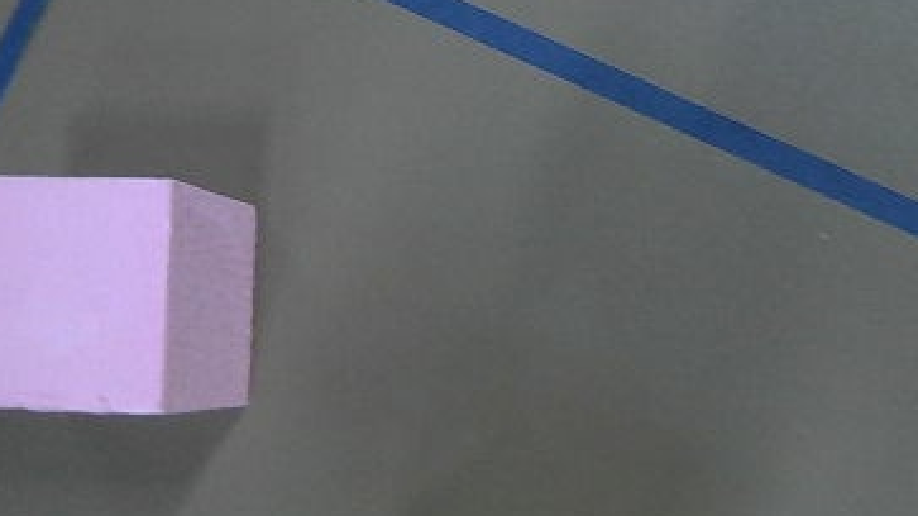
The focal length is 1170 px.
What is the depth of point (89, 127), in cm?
36.9
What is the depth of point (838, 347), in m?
0.354
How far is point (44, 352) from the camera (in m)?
0.301
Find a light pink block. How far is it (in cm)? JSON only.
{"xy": [79, 294], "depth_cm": 30.2}
